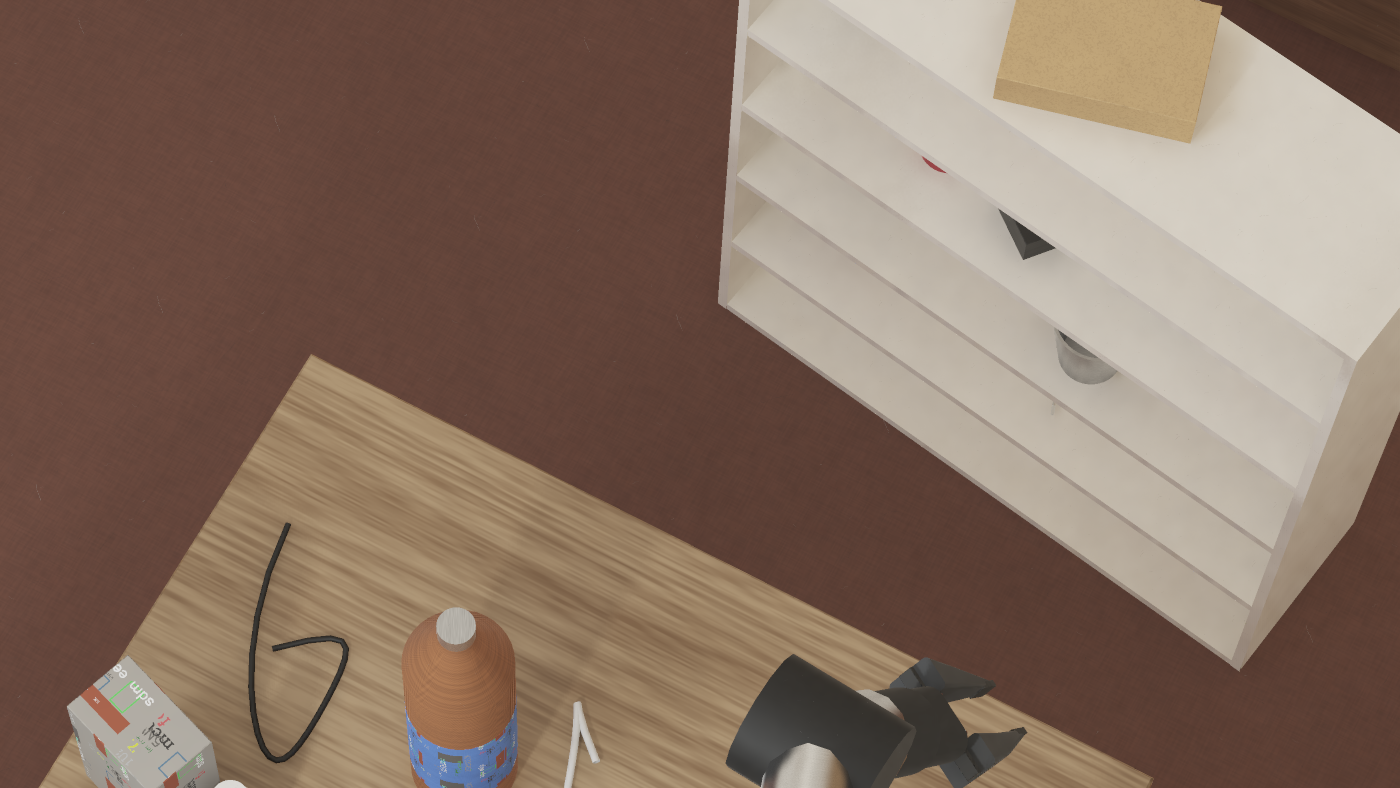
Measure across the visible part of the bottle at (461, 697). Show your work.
Actual span ≈ 8.5 cm
Endpoints: (405, 700), (515, 696)
Span in the image = sqrt((515 - 405)^2 + (700 - 696)^2) = 110 px
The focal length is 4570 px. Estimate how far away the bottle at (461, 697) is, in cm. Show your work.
Depth = focal length * actual span / span in the image = 4570 * 8.5 / 110 = 353.1 cm
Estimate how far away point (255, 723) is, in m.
3.75
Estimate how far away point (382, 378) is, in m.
4.62
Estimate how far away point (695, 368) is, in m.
4.63
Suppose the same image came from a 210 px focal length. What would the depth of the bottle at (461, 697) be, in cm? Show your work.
Depth = focal length * actual span / span in the image = 210 * 8.5 / 110 = 16.2 cm
